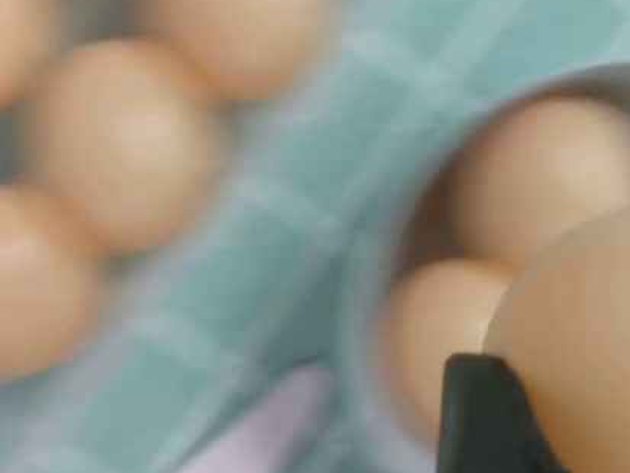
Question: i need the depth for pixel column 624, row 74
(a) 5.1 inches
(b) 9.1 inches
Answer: (b) 9.1 inches

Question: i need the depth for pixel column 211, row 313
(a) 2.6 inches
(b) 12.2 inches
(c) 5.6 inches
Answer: (b) 12.2 inches

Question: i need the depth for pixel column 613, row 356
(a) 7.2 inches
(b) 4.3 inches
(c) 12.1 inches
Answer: (b) 4.3 inches

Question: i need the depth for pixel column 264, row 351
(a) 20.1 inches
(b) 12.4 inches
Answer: (b) 12.4 inches

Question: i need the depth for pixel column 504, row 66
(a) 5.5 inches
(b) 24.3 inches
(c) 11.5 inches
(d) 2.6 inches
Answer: (c) 11.5 inches

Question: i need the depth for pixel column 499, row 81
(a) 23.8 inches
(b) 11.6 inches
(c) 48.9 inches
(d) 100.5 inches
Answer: (b) 11.6 inches

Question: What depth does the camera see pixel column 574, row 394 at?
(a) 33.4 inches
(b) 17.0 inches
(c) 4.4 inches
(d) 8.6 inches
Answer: (c) 4.4 inches

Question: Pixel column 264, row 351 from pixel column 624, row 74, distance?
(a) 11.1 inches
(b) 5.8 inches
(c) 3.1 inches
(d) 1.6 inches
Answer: (b) 5.8 inches

